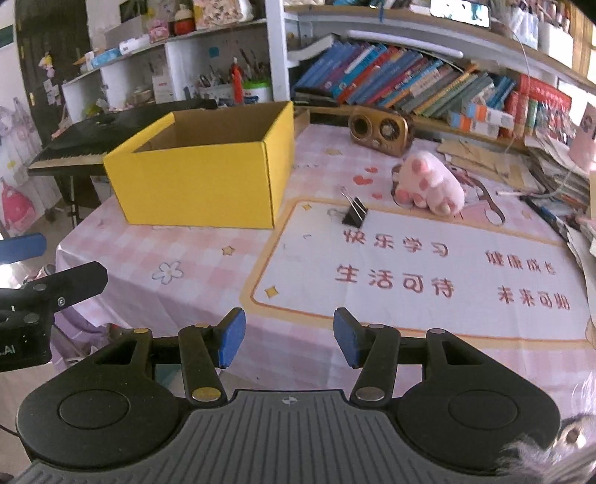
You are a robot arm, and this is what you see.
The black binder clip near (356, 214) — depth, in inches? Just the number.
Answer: 13.6
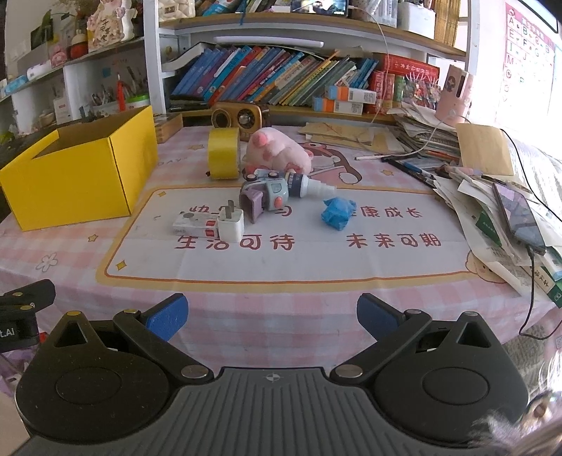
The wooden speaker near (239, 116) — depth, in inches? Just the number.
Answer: 20.8
